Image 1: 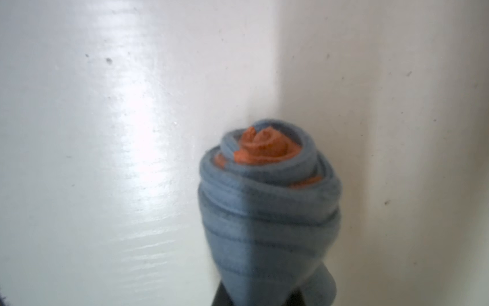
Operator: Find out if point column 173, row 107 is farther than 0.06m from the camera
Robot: yes
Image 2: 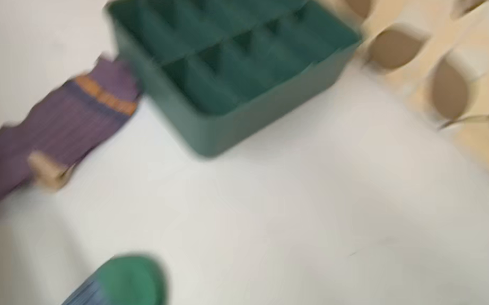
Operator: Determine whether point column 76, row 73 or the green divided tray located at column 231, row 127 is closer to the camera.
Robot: green divided tray located at column 231, row 127
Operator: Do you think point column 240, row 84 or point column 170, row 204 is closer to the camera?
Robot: point column 170, row 204
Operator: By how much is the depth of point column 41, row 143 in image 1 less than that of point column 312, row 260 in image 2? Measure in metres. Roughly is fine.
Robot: 0.32
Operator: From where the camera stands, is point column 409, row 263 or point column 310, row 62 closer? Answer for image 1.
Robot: point column 310, row 62
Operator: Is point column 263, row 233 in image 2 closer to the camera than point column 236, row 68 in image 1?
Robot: no
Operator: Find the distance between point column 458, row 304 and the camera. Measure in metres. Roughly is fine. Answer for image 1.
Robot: 0.16
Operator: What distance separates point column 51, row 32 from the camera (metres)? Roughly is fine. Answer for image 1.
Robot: 0.08
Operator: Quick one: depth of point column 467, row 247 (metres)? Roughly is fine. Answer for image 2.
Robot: 0.46
